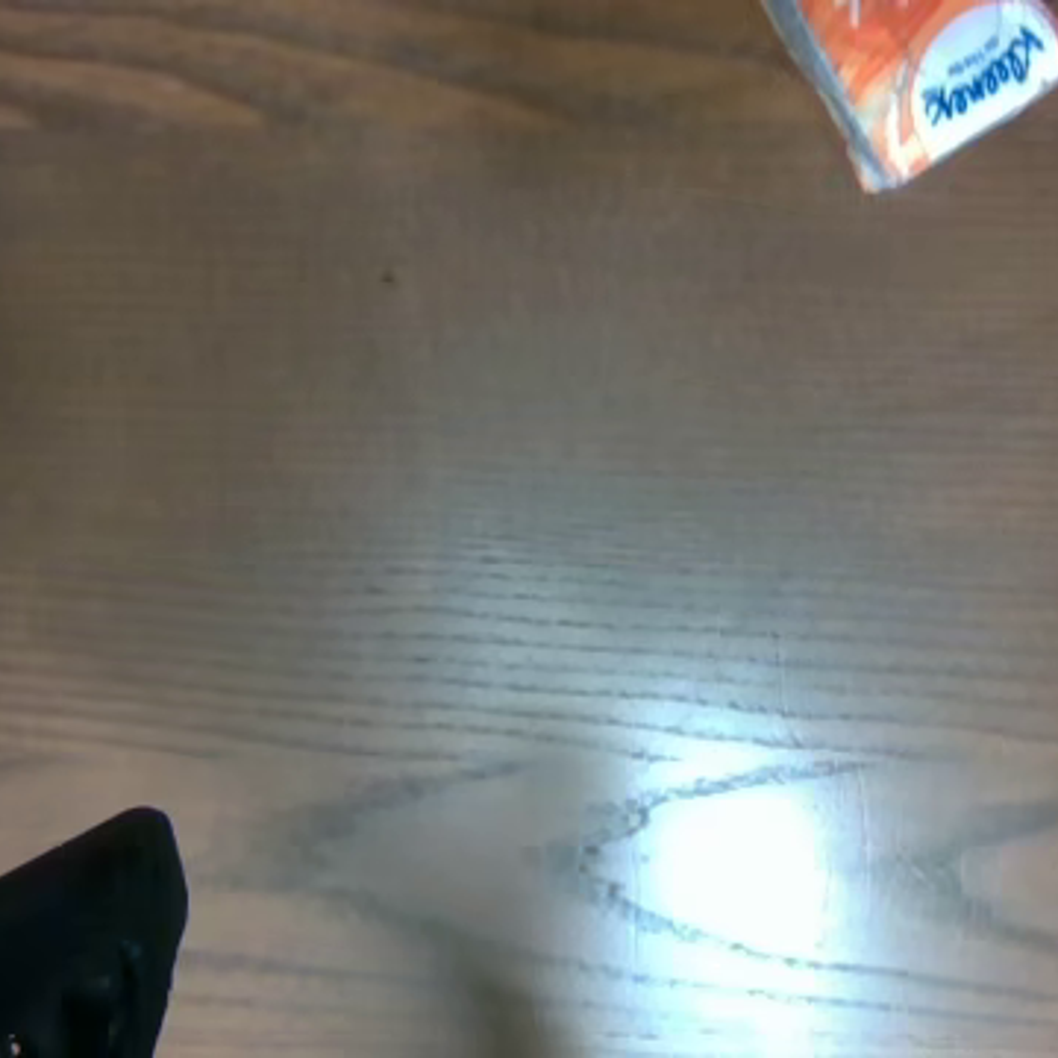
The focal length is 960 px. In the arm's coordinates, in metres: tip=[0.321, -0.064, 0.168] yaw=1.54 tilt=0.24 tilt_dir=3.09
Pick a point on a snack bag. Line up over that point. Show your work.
Snack bag: pixel (930, 69)
Where the gripper would land: (626, 514)
Error right in the image ≈ 0.066 m
Error up in the image ≈ 0.108 m
Image right, in the arm's axes = (cos(yaw), sin(yaw)) = (cos(1.54), sin(1.54)) = (0.031, 1.000)
Image up, in the arm's axes = (-sin(yaw), cos(yaw)) = (-1.000, 0.031)
Move = error right × image right + error up × image up = 0.066 × (0.031, 1.000) + 0.108 × (-1.000, 0.031) = (-0.106, 0.069) m
Target = tip + move = (0.321, -0.064) + (-0.106, 0.069) = (0.215, 0.005) m
Length of the move = √((-0.106)² + 0.069²) = 0.126 m
Lined up already (within 0.02 m)? 0.126 ≥ 0.02, so no
